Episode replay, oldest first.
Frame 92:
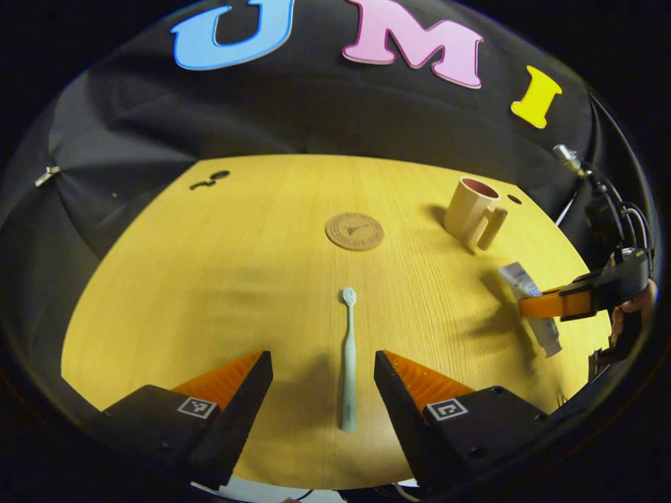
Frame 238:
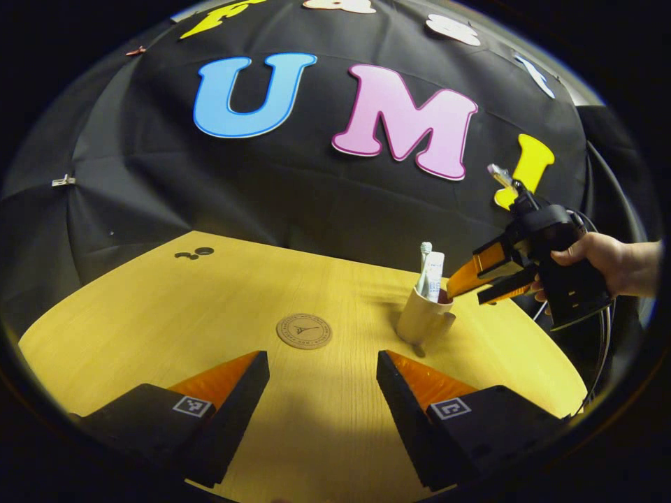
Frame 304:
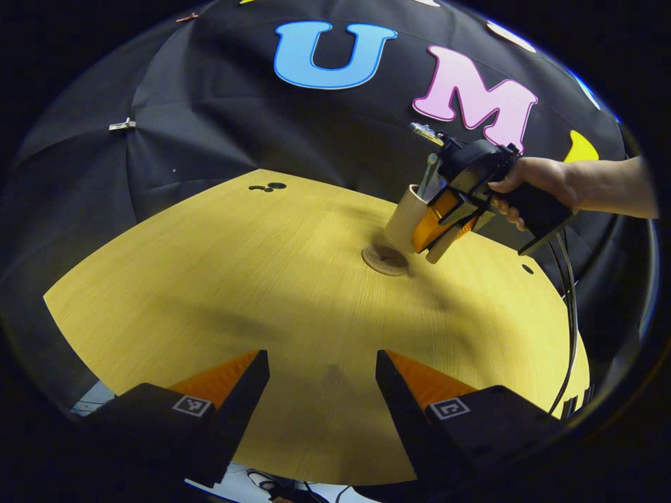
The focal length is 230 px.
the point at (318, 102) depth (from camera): 480 mm.
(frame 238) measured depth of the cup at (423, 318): 321 mm.
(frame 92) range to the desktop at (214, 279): 254 mm.
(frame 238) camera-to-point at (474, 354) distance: 315 mm.
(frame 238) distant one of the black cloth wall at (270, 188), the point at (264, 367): The black cloth wall at (270, 188).
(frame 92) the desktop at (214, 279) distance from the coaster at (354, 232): 214 mm.
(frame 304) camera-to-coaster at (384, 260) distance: 379 mm.
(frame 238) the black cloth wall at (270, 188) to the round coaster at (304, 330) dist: 414 mm.
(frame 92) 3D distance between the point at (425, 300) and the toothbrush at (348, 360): 126 mm.
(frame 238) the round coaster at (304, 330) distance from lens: 326 mm.
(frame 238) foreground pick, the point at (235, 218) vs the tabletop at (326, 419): The tabletop at (326, 419).
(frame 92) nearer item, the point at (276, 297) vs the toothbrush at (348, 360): The toothbrush at (348, 360).
